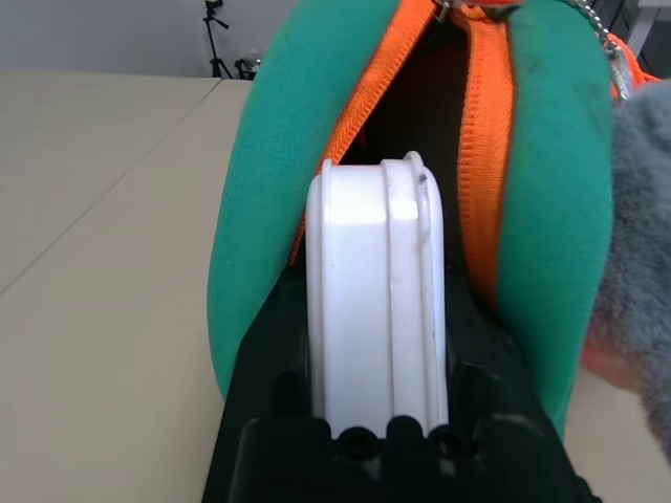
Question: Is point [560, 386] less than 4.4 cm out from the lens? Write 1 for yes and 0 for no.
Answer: 0

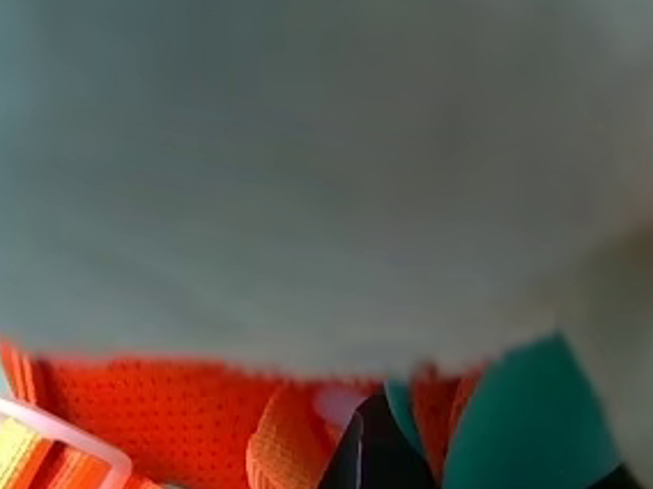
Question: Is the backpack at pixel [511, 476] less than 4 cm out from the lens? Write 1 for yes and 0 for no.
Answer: 0

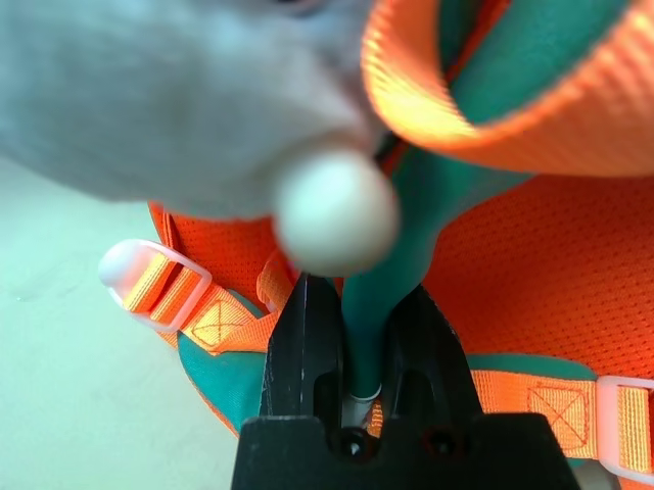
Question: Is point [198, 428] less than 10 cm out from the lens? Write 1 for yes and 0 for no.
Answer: 0

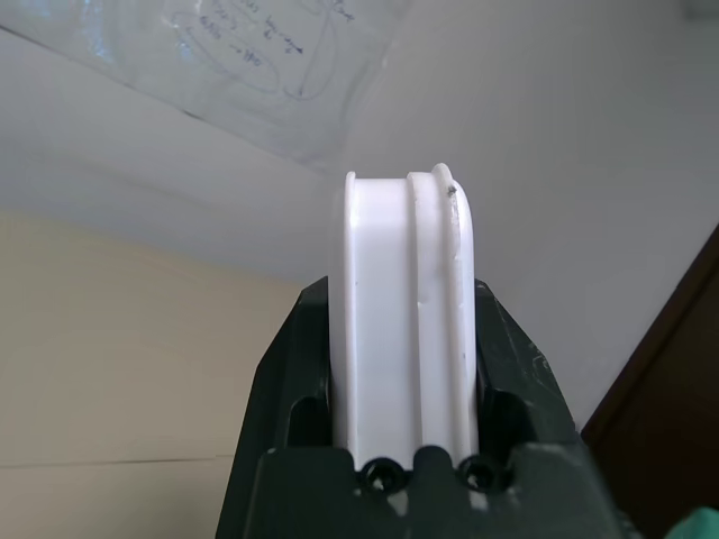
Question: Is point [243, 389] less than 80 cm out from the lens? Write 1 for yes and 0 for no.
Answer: 1

